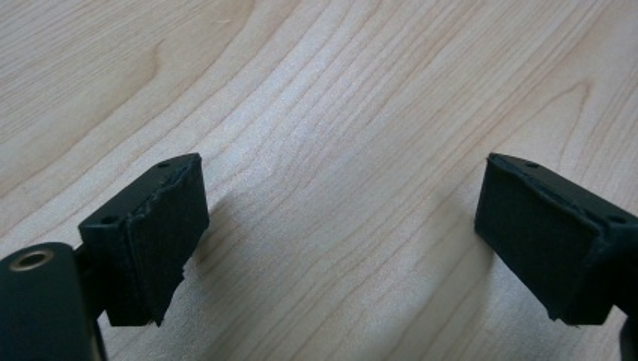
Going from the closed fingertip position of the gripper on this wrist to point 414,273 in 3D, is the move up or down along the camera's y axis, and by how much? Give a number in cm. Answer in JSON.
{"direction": "down", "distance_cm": 2.5}

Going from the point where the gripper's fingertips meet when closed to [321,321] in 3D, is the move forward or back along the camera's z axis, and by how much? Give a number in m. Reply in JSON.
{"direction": "back", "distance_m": 0.022}

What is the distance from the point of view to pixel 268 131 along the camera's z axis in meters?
0.113

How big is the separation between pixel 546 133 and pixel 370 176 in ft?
0.212

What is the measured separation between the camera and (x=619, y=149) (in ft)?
0.361

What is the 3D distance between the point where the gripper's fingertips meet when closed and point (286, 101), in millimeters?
38

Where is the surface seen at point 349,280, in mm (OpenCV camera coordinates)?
(9, 29, 93)

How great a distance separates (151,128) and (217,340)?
7.3 centimetres

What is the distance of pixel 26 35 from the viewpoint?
0.129 metres

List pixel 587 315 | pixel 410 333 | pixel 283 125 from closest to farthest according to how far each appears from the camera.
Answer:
pixel 587 315
pixel 410 333
pixel 283 125

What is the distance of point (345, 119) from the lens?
0.377 feet

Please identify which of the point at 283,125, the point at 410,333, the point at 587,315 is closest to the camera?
the point at 587,315

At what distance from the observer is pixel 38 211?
0.101m

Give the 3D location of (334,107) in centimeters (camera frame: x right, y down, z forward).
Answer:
(0.6, -2.6, 11.7)

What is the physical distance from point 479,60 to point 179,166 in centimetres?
11.5

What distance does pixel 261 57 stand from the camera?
12.6cm

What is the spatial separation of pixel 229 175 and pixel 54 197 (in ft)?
0.183

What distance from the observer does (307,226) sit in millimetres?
100

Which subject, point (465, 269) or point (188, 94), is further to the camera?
point (188, 94)

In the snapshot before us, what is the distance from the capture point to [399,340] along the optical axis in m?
0.087

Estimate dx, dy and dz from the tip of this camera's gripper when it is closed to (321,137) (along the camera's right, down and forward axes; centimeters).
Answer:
(-0.9, -1.7, 0.0)

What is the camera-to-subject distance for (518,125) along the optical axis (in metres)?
0.114

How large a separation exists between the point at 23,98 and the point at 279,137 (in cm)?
9.5

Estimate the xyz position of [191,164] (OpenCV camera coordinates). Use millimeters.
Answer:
(-33, -4, 85)

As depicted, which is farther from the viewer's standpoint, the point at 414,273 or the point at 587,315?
the point at 414,273

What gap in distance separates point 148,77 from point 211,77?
0.024 m

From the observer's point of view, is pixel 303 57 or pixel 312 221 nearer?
pixel 312 221
